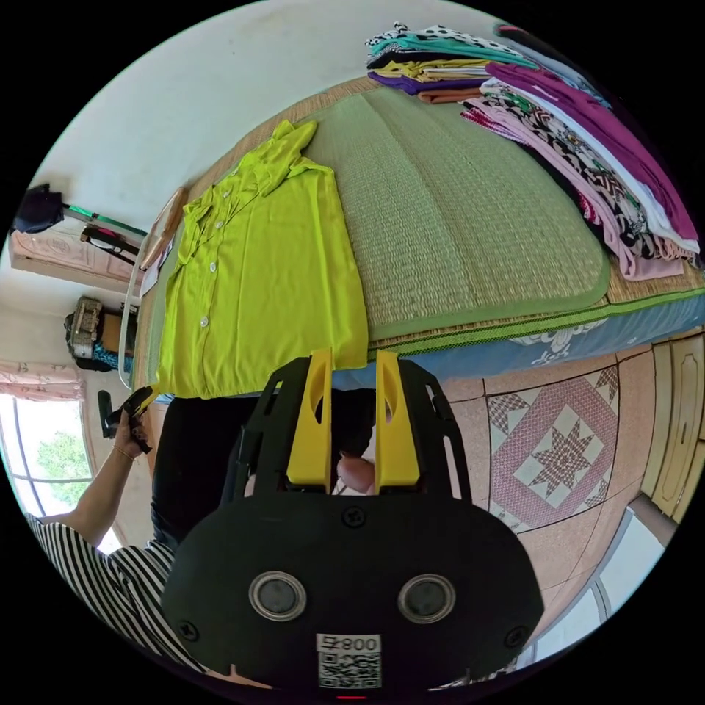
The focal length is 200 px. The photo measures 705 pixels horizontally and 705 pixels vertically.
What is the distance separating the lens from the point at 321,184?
271 millimetres

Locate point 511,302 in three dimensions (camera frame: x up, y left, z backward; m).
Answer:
(0.053, -0.152, -0.162)

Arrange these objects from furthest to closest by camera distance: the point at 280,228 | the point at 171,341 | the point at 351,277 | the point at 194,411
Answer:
the point at 171,341 → the point at 194,411 → the point at 280,228 → the point at 351,277

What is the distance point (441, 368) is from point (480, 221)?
7.04 inches

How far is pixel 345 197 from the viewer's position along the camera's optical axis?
10.14 inches

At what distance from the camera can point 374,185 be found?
9.45 inches

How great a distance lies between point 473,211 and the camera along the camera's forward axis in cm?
18.3

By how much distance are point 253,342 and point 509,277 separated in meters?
0.338

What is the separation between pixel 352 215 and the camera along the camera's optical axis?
0.813 feet

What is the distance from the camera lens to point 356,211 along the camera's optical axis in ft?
0.807

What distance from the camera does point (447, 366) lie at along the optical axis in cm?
21.3

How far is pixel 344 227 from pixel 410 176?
0.124 meters

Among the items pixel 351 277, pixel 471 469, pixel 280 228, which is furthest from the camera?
pixel 471 469

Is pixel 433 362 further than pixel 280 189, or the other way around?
pixel 280 189

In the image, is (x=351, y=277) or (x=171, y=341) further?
(x=171, y=341)

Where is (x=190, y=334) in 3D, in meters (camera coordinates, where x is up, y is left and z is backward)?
(0.054, 0.387, -0.389)

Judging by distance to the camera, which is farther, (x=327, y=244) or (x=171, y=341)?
(x=171, y=341)

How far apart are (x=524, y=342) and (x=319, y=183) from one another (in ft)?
1.240

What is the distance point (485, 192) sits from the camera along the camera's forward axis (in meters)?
0.176

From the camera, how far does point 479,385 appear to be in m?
0.670

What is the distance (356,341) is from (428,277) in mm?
101

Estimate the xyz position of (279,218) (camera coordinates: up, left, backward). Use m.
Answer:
(0.252, 0.138, -0.309)

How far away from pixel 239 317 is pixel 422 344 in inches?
11.51
